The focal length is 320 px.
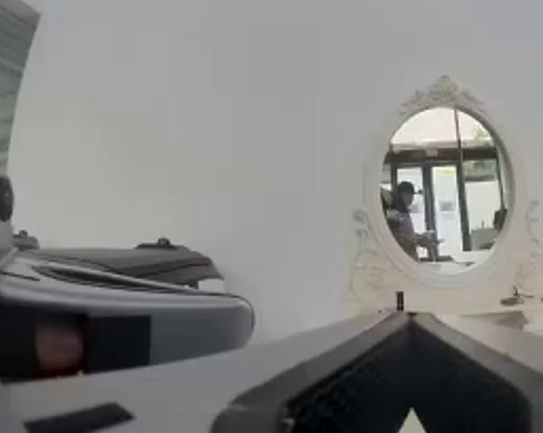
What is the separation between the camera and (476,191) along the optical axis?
0.874 m

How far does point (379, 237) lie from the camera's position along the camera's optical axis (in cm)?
96.0

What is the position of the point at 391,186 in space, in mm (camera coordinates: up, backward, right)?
(90, -969, 375)

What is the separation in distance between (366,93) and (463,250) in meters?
0.607

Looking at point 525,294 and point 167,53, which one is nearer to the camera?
point 525,294

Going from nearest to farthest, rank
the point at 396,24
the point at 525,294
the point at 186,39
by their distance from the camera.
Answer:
the point at 525,294 < the point at 396,24 < the point at 186,39

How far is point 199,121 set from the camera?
1.124 metres

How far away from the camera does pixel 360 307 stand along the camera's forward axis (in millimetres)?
972

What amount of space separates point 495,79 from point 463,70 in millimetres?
118

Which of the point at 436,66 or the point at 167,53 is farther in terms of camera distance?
the point at 167,53

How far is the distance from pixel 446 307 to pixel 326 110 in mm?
736

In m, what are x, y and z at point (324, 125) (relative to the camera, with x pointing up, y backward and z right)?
(0.289, -0.998, 0.157)

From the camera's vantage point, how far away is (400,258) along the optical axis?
0.937m

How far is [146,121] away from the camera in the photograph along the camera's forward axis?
1.185 metres

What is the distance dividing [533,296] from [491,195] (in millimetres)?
357

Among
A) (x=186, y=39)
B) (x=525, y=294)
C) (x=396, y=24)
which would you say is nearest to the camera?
(x=525, y=294)

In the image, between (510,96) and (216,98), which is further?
(216,98)

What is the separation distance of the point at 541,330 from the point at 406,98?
2.764ft

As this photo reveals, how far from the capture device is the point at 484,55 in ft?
2.695

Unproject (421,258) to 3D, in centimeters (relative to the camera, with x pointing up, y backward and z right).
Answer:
(-14.7, -93.6, 45.7)

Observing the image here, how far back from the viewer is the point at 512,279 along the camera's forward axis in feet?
2.633

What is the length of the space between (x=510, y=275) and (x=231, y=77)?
3.751 feet

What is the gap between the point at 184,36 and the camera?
113.8 cm
